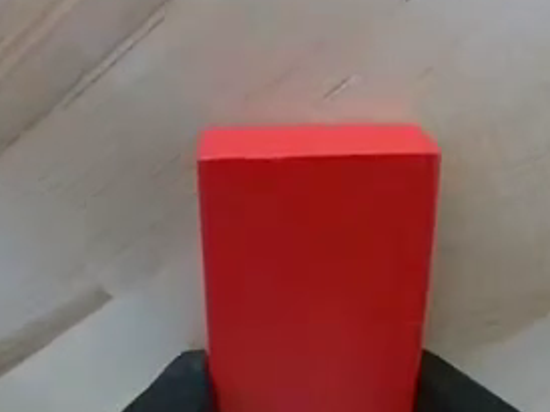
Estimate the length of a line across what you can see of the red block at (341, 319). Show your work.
Physical size ≈ 2.9 cm
Endpoints: (207, 323), (424, 317)
Size in the image = √((424 - 207)² + (323 - 317)²) = 217 px
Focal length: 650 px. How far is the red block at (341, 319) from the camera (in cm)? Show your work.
Depth = focal length × physical size / size in the image = 650 × 2.9 / 217 = 8.7 cm
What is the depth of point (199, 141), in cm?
8.6
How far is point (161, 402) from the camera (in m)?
0.084
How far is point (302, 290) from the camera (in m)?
0.084
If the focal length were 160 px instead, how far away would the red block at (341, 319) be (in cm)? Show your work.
Depth = focal length × physical size / size in the image = 160 × 2.9 / 217 = 2.1 cm
